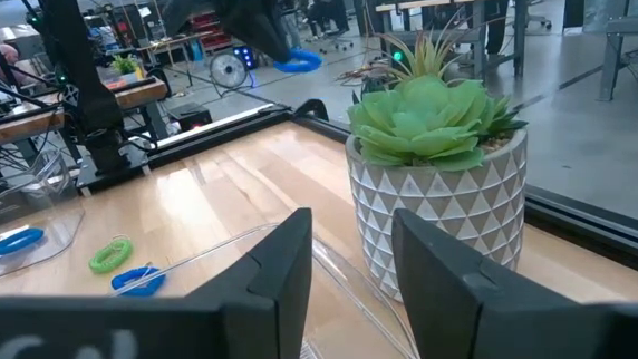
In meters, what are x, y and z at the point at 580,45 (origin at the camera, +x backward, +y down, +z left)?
(-3.883, -1.451, -2.821)

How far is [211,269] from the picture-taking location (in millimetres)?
384

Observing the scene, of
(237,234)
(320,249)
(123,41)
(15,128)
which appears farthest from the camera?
(123,41)

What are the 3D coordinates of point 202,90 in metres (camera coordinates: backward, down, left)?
(-3.885, -0.953, 1.255)

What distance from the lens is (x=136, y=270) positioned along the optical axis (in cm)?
40.0

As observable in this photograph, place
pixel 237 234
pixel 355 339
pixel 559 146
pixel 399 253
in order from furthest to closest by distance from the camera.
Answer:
1. pixel 559 146
2. pixel 237 234
3. pixel 355 339
4. pixel 399 253

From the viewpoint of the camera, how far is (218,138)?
76.4cm

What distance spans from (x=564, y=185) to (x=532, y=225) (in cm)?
178.5

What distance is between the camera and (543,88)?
9.965ft

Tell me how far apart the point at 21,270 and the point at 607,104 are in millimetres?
3244

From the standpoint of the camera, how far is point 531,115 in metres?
2.625

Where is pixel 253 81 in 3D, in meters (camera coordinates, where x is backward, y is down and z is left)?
(-3.965, -1.068, 0.717)

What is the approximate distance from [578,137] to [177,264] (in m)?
2.526

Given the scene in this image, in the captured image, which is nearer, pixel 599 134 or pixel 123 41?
pixel 599 134

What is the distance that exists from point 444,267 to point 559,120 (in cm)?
291.1

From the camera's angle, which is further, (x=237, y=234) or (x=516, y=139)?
(x=237, y=234)

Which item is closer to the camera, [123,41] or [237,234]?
[237,234]

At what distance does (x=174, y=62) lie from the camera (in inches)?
154.05

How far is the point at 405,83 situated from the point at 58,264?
18.65 inches

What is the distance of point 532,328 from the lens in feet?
0.156

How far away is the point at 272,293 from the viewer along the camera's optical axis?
0.061m

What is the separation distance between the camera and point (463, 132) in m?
0.204

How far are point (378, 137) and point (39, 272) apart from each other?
46.9cm
